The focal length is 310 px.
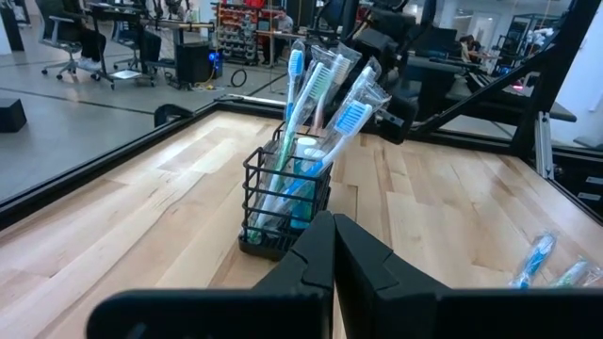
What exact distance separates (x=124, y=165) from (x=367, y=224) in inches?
15.35

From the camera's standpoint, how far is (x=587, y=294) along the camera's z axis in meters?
0.036

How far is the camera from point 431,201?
0.491m

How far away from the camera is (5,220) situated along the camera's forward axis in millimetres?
335

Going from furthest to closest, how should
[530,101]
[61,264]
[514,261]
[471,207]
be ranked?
[530,101]
[471,207]
[514,261]
[61,264]

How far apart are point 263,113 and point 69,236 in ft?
1.709

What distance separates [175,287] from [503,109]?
2.529 ft

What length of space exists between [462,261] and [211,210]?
32.7 cm

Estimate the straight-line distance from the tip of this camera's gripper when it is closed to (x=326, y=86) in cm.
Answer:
21.2

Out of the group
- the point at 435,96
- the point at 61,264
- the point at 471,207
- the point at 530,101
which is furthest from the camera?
the point at 435,96

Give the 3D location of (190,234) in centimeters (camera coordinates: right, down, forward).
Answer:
(-13.5, 7.4, 36.3)

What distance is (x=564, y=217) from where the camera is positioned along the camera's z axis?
0.487 m

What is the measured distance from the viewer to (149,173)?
1.543ft

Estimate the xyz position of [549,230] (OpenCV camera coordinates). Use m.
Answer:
(0.367, 0.086, 0.450)

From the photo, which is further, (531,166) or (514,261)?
(531,166)

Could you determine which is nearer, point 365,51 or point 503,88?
point 365,51

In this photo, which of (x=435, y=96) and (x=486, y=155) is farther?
(x=435, y=96)

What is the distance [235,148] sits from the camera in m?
0.591

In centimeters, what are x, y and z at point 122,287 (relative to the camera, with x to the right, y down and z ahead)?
(-17.4, 11.1, 29.1)

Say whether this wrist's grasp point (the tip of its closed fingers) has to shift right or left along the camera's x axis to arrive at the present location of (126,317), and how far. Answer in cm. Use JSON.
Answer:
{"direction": "left", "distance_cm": 3.1}

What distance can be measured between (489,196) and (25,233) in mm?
661

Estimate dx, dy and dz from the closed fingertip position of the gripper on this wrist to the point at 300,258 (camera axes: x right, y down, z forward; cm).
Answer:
(-1.1, 0.1, -3.8)

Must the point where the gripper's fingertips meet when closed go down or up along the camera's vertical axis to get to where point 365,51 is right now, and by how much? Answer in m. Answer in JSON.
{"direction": "up", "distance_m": 0.177}

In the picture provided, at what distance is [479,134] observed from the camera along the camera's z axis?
0.750 metres

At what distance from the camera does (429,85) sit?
102.2cm

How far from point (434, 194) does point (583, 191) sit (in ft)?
1.577

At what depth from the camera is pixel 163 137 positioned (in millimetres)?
585
